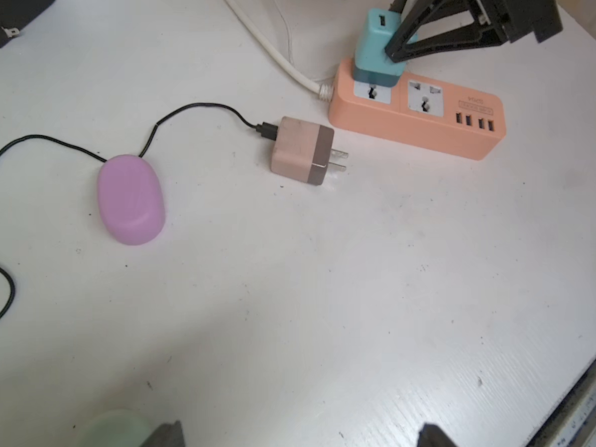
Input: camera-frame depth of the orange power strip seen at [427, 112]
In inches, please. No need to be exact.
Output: Depth: 11in.
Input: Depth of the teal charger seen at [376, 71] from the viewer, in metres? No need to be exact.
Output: That's 0.28m.
